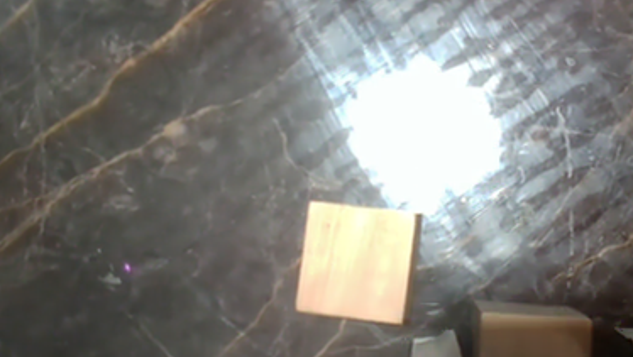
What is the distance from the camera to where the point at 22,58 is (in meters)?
0.254

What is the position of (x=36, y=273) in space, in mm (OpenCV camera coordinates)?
(-86, 29, 249)

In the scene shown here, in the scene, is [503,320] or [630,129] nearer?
[503,320]

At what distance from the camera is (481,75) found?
230 mm

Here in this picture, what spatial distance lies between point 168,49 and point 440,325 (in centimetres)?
12.0

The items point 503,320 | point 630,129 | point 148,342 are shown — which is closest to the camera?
point 503,320

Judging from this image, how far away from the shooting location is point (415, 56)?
0.233 metres

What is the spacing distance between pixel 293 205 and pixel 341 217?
0.115 ft

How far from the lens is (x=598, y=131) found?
223 millimetres

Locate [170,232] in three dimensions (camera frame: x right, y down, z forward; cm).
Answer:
(-4.5, 1.7, 24.3)

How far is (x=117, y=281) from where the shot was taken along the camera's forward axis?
245mm

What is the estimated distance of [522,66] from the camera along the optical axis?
0.228m

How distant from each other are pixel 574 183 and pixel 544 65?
37 mm

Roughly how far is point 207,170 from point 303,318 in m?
0.055

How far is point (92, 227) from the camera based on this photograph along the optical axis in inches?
9.72

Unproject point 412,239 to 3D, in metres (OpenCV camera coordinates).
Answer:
(0.025, 0.016, 0.202)

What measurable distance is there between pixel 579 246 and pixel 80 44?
0.546 ft

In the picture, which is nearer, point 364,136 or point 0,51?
point 364,136

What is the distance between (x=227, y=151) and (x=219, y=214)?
19 millimetres

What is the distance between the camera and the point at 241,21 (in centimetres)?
24.3

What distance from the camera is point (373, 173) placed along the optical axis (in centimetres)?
23.4

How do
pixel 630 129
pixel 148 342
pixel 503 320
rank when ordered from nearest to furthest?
pixel 503 320
pixel 630 129
pixel 148 342

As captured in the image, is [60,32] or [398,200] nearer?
[398,200]
